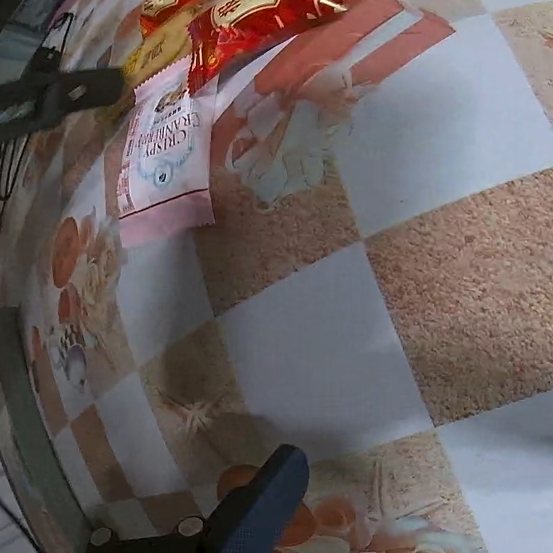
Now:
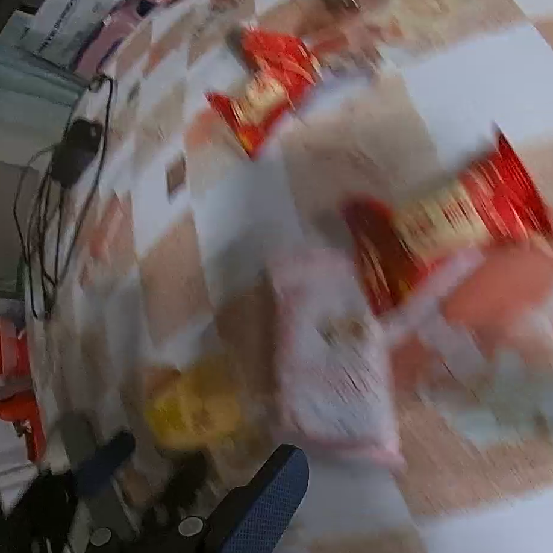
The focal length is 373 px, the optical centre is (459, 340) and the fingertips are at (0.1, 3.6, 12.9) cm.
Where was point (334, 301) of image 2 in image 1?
[173, 86]
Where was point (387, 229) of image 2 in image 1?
[208, 20]
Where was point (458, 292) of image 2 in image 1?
[269, 66]
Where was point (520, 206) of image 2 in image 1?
out of view
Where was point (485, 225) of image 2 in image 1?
out of view
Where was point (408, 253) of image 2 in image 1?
[215, 27]
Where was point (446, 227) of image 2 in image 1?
[247, 3]
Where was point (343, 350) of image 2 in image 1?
[167, 111]
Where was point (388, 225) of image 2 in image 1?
[209, 17]
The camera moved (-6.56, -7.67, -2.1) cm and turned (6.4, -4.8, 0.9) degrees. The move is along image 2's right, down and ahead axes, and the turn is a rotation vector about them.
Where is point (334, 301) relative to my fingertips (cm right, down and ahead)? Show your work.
Same point in image 1: (173, 86)
Lens distortion: too large to triangulate
Depth: about 13.2 cm
Right of the camera: about -4.6 cm
Down from the camera: about -1.4 cm
From the fingertips = (right, down, depth) - fingertips = (-4.6, -1.4, 13.2) - (0.1, 3.6, 12.9) = (-4.7, -5.0, 0.3) cm
If I closed now, would that point be between the fingertips? no
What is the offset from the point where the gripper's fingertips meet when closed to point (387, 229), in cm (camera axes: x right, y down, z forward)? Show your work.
Same point in image 1: (208, 20)
Lens distortion: too large to triangulate
Depth: about 11.9 cm
Right of the camera: about -2.4 cm
Down from the camera: about -3.7 cm
From the fingertips = (right, down, depth) - fingertips = (-2.4, -3.7, 11.9) - (0.1, 3.6, 12.9) = (-2.5, -7.3, -1.0) cm
If I closed now, would that point be between the fingertips? no
